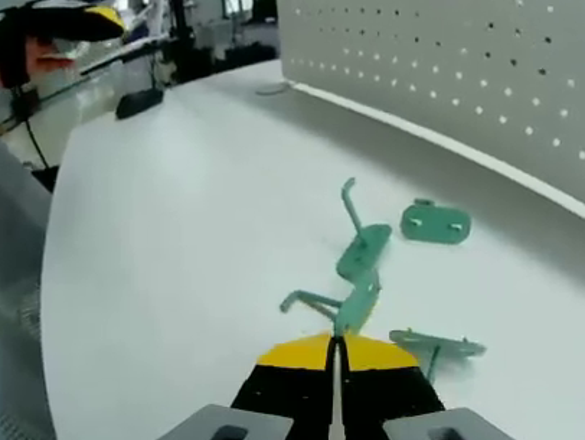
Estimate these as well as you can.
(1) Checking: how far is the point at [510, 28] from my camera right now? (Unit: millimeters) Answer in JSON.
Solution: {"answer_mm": 154}
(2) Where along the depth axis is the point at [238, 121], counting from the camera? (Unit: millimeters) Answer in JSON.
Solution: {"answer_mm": 366}
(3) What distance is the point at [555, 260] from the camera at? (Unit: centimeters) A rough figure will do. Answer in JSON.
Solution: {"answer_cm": 14}
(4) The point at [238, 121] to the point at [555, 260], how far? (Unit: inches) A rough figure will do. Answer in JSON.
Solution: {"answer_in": 14}
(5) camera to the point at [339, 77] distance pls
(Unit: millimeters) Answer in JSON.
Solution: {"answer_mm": 357}
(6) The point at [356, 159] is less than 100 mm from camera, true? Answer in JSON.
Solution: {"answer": false}
